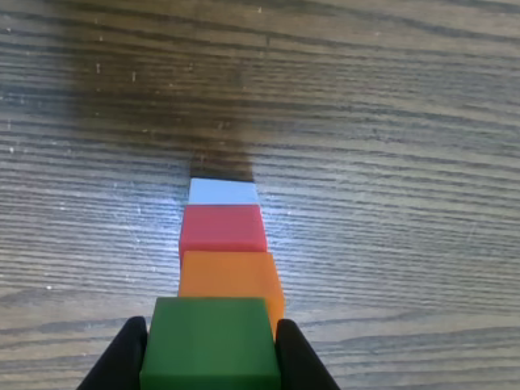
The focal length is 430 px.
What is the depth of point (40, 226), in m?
0.18
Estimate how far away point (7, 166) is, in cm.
17.0
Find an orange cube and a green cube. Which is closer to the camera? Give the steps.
Orange cube: at (219, 273), depth ≈ 11.8 cm
Green cube: at (212, 372), depth ≈ 8.1 cm
Depths: 8.1 < 11.8
Closer to the camera: green cube
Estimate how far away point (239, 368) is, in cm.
8.2
